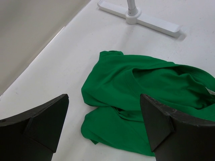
Which way, and how far, should the hand shift sideways to be centered on the small pale label at (x=210, y=90)? Use a full sentence. The lateral shift required before the jaws line up with the small pale label at (x=210, y=90) is 22.1 cm to the right.
Determine the axial distance between the fingertips and the small pale label at (x=210, y=90). Use a full sentence. The fingertips would draw even with the small pale label at (x=210, y=90) after a forward move of 7.7 cm.
